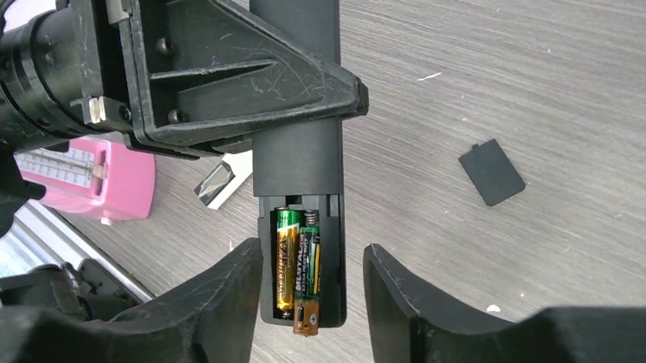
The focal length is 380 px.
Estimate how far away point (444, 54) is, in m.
0.396
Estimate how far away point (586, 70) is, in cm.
34.6
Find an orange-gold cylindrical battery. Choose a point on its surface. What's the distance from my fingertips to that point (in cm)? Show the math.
Where the fingertips would meet: pixel (311, 251), depth ≈ 14.9 cm
Orange-gold cylindrical battery: pixel (287, 216), depth ≈ 15.4 cm
Forward = object depth - fingertip depth = 15.4 - 14.9 = 0.5 cm
Right of the fingertips ≈ -1.0 cm
Down from the fingertips ≈ -1.4 cm
Straight-line distance = sqrt(forward^2 + right^2 + down^2) = sqrt(0.5^2 + (-1.0)^2 + (-1.4)^2) = 1.8 cm
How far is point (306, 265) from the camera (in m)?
0.152
